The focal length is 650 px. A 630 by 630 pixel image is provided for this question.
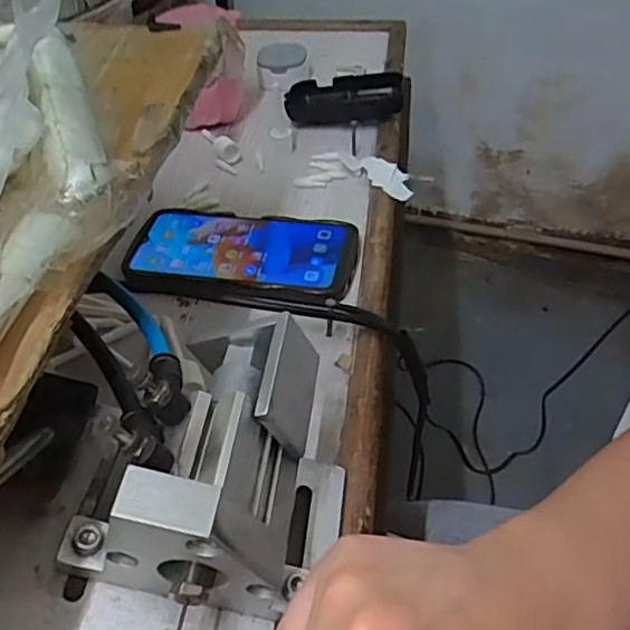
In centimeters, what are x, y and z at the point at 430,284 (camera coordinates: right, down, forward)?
(26.6, -7.1, 149.4)

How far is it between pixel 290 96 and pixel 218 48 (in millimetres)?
252

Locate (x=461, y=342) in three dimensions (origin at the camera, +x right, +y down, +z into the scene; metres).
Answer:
(0.319, 0.059, 1.411)

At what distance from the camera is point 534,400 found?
51.96 inches

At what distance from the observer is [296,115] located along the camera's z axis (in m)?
0.640

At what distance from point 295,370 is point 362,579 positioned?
0.124m

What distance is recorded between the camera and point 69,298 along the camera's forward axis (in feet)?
0.844

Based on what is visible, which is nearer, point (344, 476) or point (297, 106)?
point (344, 476)

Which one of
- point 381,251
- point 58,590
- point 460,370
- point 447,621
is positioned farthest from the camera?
point 460,370

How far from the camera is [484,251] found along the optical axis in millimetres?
1602

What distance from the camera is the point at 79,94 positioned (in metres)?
0.343

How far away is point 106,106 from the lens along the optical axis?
1.146 ft

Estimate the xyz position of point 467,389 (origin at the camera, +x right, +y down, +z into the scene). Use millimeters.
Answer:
(313, 153, 1334)

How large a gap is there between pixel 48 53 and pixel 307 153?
273 millimetres

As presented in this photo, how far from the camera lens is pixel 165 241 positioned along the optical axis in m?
0.500

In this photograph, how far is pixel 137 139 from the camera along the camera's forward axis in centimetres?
32.5

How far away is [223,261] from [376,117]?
0.242m

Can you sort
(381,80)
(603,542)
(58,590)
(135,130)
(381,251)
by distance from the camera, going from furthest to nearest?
(381,80) > (381,251) > (135,130) > (58,590) > (603,542)

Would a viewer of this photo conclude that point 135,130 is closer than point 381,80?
Yes

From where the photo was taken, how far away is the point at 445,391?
1324mm

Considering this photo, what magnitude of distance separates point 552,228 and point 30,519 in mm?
1361

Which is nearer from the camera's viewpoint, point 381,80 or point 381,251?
point 381,251
